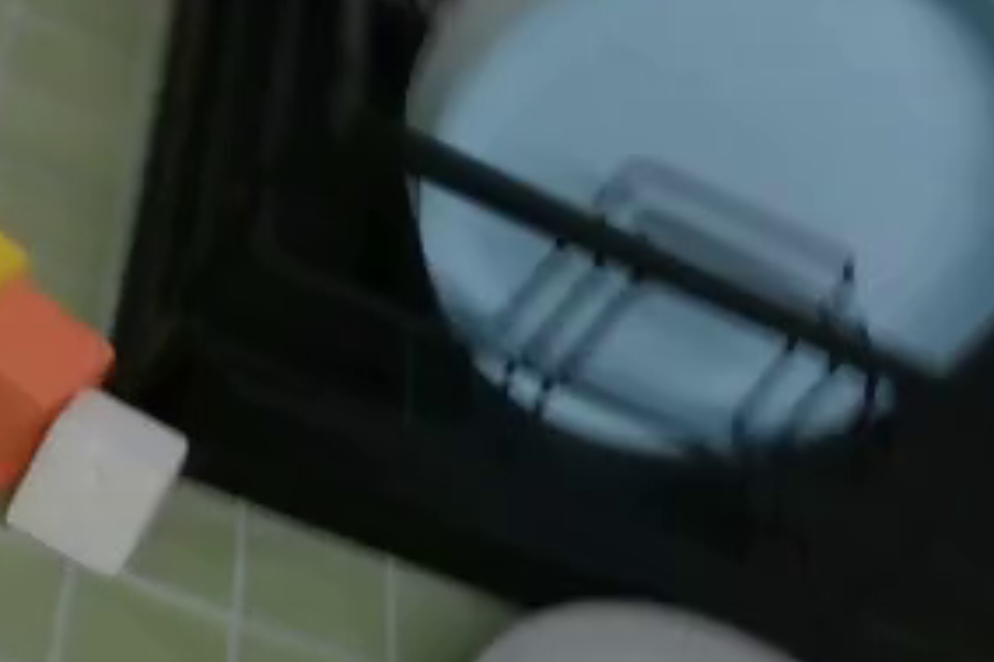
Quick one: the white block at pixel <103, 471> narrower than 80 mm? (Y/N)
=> Y
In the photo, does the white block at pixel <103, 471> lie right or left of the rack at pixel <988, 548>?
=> Left
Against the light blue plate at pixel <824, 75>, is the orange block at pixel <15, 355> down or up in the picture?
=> Down
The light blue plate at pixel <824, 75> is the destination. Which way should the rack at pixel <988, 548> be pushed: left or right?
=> Left
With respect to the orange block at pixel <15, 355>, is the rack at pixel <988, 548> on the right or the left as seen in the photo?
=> Right
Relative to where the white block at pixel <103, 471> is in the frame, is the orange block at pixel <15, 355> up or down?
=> Up
